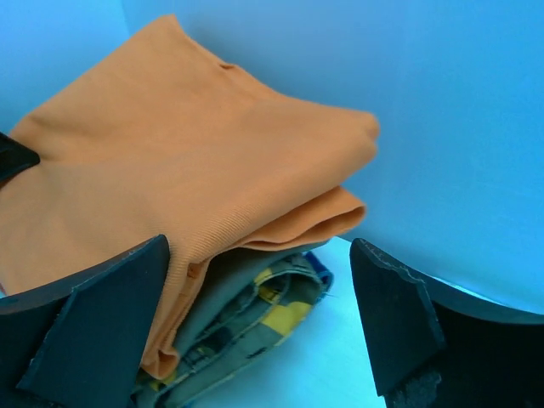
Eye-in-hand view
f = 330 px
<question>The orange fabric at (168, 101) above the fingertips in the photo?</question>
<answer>Yes.</answer>
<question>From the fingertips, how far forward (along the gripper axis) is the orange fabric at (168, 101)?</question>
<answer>The approach-axis offset between the TCP and the orange fabric at (168, 101) is 198 millimetres.</answer>
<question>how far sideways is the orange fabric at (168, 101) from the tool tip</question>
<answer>The side offset from the fingertips to the orange fabric at (168, 101) works out to 94 millimetres left.</answer>
